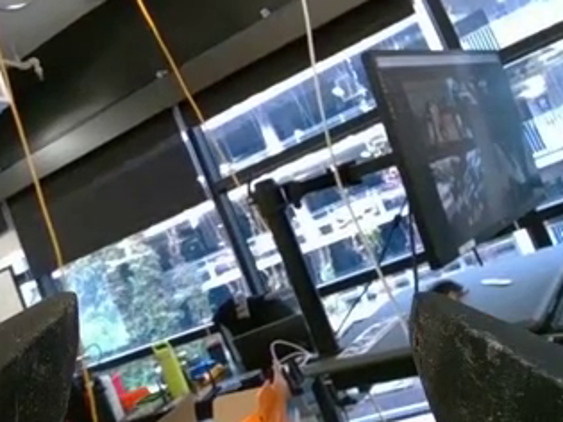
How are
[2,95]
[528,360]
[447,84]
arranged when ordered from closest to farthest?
[528,360], [447,84], [2,95]

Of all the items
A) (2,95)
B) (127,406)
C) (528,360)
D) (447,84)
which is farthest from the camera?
(2,95)

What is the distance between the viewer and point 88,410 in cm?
209.9

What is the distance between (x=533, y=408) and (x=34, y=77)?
3.971m

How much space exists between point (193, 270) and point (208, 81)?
1121 millimetres

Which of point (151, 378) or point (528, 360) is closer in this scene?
point (528, 360)

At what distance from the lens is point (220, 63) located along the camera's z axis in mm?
3336

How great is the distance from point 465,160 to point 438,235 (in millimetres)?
239

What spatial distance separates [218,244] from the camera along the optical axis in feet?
11.187

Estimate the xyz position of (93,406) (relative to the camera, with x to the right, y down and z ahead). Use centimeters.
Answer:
(-71.0, 74.4, 210.4)

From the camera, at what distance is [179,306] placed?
11.294 ft

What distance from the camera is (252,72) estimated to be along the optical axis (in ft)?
11.249

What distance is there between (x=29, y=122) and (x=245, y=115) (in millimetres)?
1438

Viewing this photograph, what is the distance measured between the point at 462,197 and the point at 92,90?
2.930m

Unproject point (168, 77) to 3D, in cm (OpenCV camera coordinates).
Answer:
(-67.3, -79.2, 338.5)

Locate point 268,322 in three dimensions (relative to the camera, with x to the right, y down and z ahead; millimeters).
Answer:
(-69, 538, 2815)

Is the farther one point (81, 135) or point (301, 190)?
point (81, 135)

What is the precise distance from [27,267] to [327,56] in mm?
2287

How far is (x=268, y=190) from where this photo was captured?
125.7cm

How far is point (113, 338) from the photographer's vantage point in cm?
352.6

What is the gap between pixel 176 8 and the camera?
11.094ft

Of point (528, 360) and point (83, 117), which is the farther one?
point (83, 117)

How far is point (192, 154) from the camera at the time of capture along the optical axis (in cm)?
342.2
